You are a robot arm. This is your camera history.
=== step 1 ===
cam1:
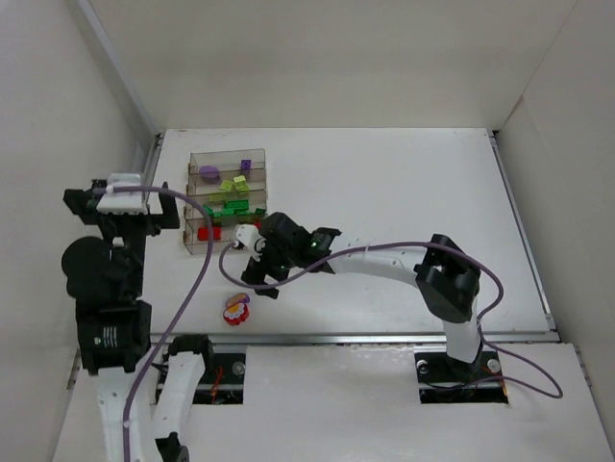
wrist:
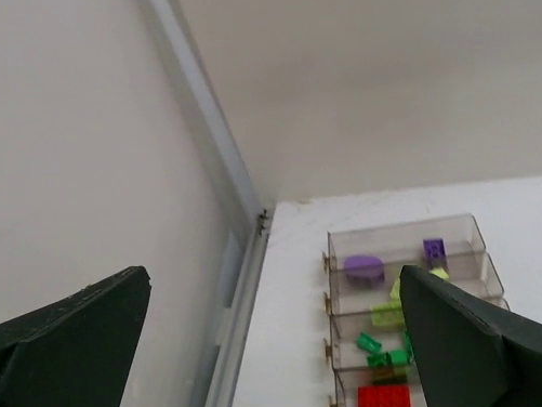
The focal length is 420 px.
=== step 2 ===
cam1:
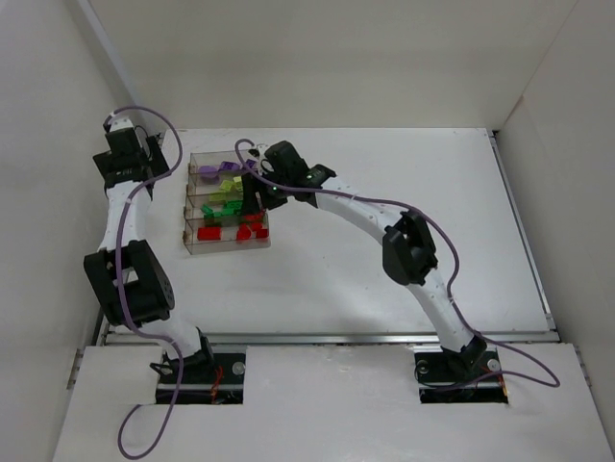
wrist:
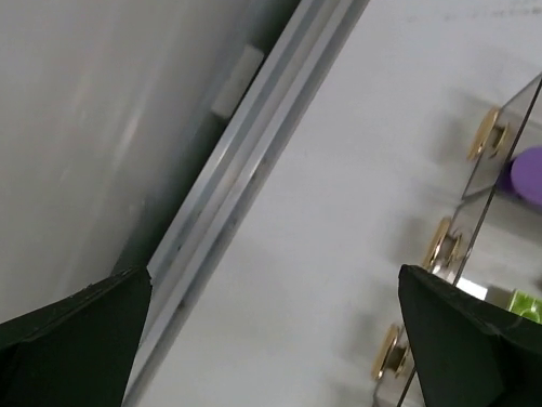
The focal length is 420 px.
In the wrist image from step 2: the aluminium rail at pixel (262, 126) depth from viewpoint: 35.6 cm
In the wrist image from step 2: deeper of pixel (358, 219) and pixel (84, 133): pixel (358, 219)
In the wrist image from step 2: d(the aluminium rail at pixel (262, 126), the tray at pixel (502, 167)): 18.6 cm
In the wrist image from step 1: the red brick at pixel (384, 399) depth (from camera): 50.2 cm
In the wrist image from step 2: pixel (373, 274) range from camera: 31.2 cm
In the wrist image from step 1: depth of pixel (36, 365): 8.7 cm
